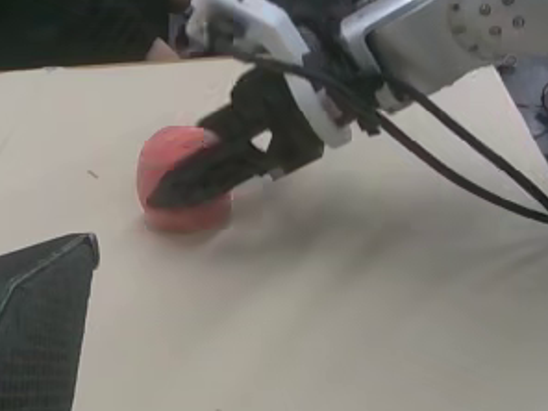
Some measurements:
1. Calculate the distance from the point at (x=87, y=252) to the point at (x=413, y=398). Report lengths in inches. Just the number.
10.4
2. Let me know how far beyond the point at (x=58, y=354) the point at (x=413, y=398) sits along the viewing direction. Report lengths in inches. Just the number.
9.8
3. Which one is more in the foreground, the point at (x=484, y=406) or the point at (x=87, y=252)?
point at (x=87, y=252)
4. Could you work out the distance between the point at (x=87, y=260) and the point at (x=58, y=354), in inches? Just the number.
0.7
